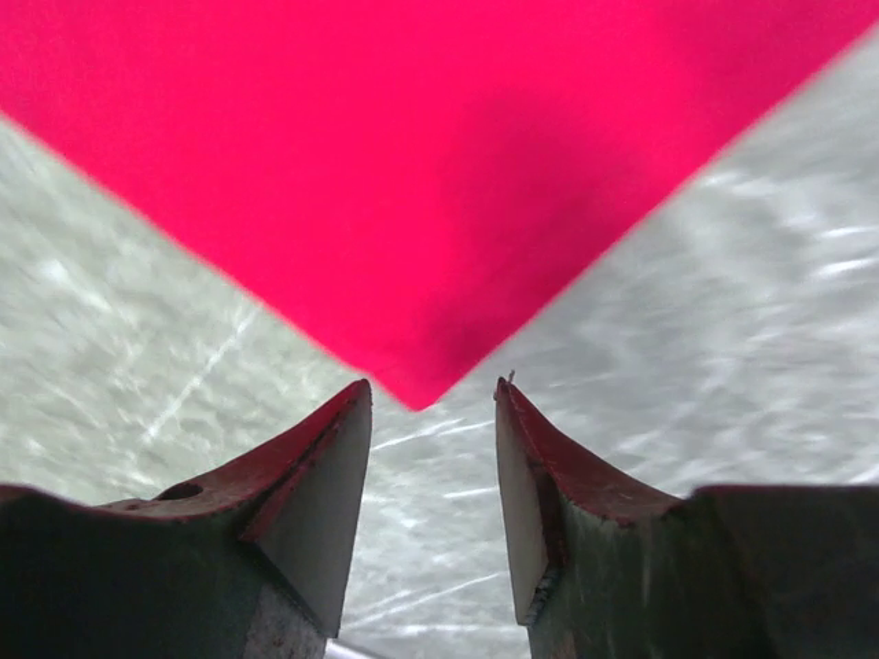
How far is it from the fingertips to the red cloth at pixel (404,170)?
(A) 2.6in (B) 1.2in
(A)
